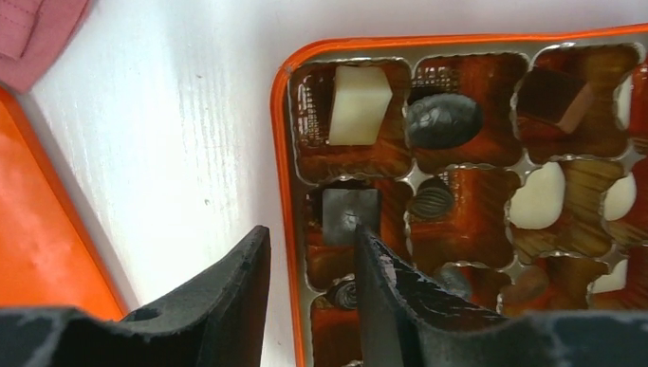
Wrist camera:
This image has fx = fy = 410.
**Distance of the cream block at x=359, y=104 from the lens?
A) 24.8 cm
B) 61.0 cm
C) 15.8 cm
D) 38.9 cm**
C

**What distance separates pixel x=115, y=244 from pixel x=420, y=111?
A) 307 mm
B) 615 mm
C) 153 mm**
C

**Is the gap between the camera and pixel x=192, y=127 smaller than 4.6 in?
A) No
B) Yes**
A

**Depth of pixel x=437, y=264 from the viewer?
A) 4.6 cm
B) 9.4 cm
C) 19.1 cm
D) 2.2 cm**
C

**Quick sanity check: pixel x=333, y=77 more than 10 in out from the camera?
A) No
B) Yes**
A

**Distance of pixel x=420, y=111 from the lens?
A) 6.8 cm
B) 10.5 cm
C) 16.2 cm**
C

